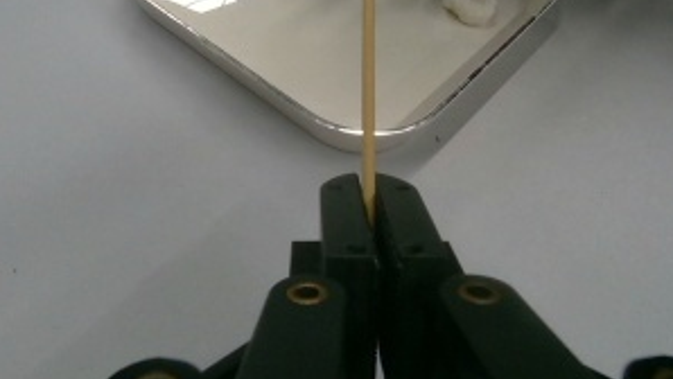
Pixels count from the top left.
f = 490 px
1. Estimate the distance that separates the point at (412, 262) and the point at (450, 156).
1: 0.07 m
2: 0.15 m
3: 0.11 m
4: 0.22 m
3
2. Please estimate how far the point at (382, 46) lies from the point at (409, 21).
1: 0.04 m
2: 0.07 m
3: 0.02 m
3
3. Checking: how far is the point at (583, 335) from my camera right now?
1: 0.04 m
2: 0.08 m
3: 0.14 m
3
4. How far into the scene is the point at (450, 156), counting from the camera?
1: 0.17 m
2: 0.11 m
1
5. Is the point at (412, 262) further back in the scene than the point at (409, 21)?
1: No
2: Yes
1
